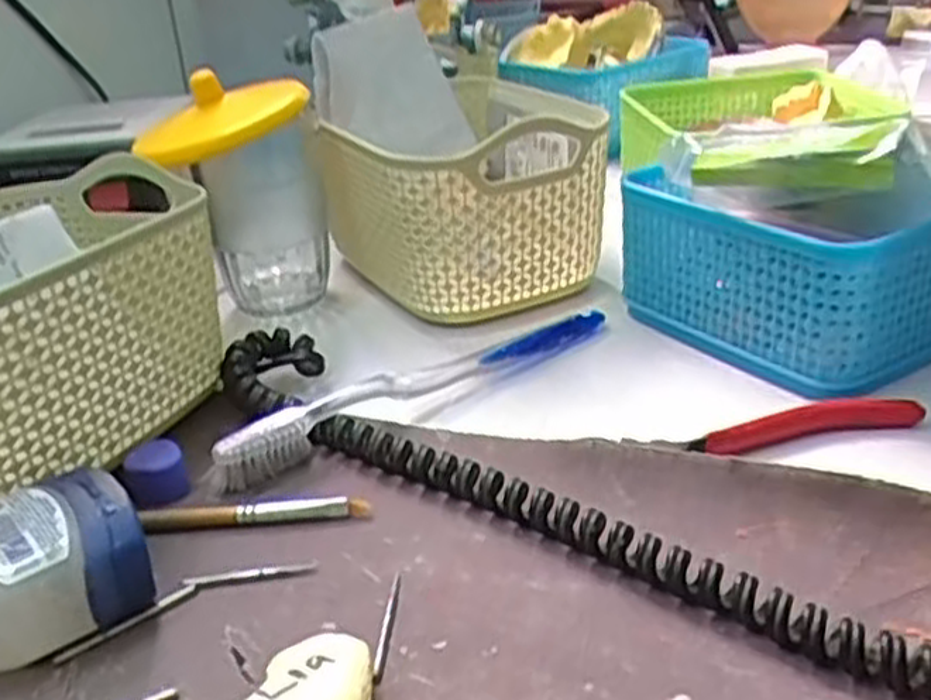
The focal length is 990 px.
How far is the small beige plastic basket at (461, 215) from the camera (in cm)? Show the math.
Edge pixels: (325, 195), (605, 195)
Actual size across the line of sight ≈ 14.4 cm
Apparent size = 605 − 325 = 280 px
Depth = focal length × actual size ÷ apparent size = 990 × 14.4 ÷ 280 = 50.9 cm
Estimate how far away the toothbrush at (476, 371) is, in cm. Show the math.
Edge pixels: (213, 469), (592, 310)
Actual size across the line of sight ≈ 16.5 cm
Apparent size = √((592 − 213)² + (469 − 310)²) = 411 px
Depth = focal length × actual size ÷ apparent size = 990 × 16.5 ÷ 411 = 39.7 cm
